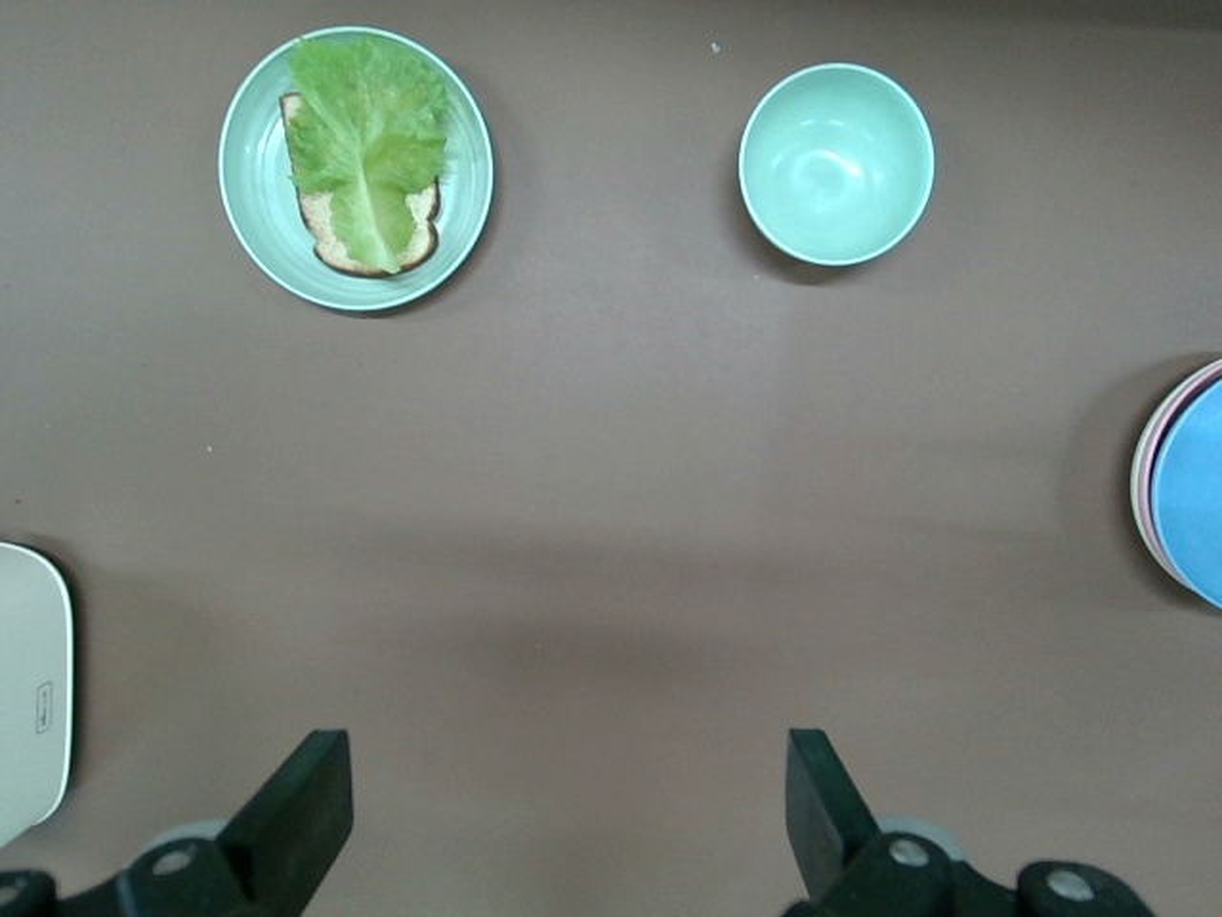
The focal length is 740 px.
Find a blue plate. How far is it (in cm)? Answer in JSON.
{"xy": [1186, 486], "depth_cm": 55.8}
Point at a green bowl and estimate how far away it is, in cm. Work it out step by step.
Position in the image: (837, 144)
Edges: (836, 63), (836, 264)
Size in pixels = 264 - 63 = 201 px
Actual size ≈ 13.5 cm
Depth = focal length · actual size / size in pixels = 740 · 13.5 / 201 = 49.7 cm
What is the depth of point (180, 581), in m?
0.59
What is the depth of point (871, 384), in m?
0.57
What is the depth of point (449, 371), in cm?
57.2
